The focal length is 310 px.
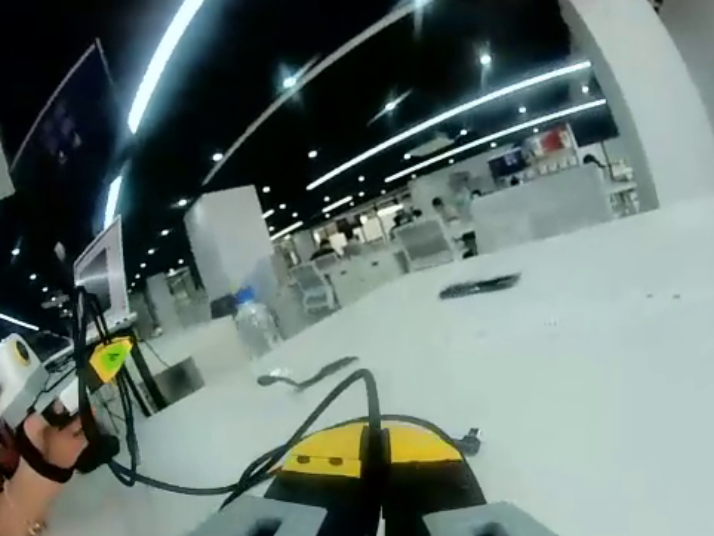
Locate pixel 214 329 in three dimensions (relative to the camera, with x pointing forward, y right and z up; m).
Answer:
(1.924, -0.965, -0.403)

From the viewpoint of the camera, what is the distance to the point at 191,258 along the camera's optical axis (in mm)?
4768

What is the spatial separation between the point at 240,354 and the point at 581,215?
2.066 metres

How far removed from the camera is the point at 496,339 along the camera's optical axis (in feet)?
1.015

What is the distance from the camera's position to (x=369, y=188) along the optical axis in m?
5.083

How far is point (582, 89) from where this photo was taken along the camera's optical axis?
3.422 m

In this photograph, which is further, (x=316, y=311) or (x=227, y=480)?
(x=316, y=311)

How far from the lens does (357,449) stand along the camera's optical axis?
0.275 ft

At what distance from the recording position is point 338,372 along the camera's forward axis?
1.290 ft

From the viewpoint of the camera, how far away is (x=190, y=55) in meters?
1.931

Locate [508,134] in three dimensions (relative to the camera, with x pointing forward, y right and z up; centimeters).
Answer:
(443.0, 246.6, 225.7)

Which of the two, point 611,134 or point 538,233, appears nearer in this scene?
point 538,233

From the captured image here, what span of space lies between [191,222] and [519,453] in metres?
5.289

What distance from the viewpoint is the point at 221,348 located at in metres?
1.921

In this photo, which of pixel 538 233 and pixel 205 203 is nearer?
pixel 538 233

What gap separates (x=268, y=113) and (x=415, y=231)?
87.31 inches

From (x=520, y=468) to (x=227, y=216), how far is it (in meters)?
4.958

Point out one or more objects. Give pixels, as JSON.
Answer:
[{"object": "clear plastic water bottle", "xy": [254, 322]}]
